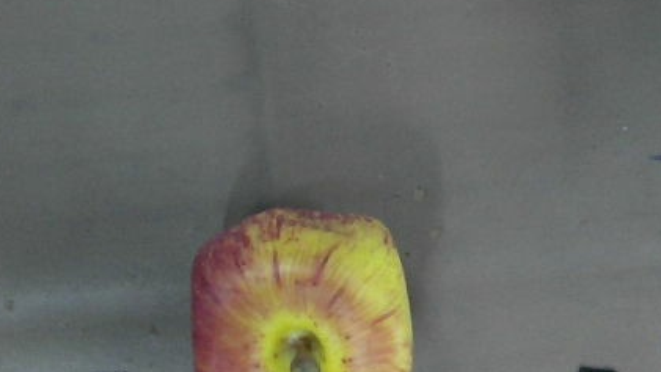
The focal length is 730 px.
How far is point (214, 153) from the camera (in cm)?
23.7
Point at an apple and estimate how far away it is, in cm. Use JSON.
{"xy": [302, 324], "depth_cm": 17.8}
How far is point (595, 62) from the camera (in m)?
0.24
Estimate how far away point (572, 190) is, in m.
0.24
